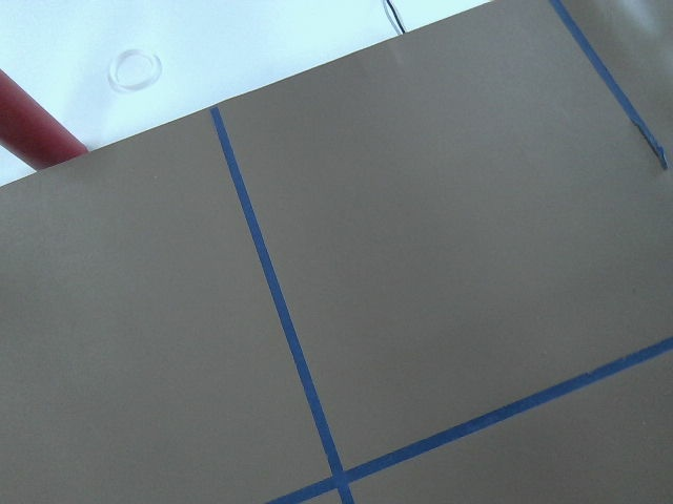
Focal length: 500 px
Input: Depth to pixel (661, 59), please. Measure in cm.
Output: 52.5 centimetres
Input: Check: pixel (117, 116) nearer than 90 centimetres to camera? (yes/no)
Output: yes
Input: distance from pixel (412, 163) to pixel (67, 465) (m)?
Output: 0.444 metres
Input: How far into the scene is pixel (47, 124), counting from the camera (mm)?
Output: 547 millimetres
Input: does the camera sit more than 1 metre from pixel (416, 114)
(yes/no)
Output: no
